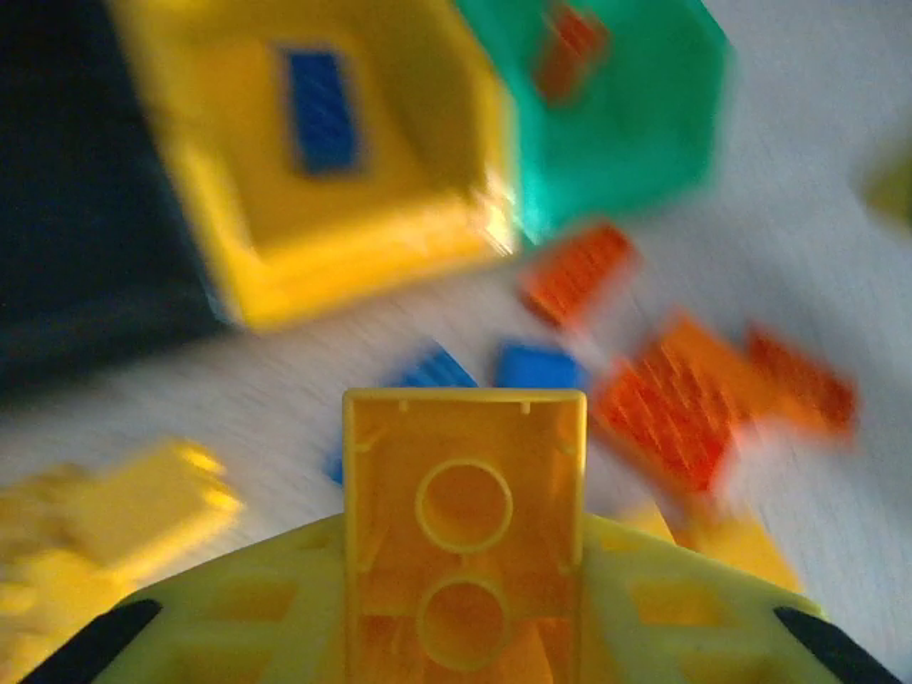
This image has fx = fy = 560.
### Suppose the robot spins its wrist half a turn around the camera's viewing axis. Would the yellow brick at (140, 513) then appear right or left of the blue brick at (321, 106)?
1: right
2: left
1

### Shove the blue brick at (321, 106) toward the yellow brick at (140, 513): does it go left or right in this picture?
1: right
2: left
2

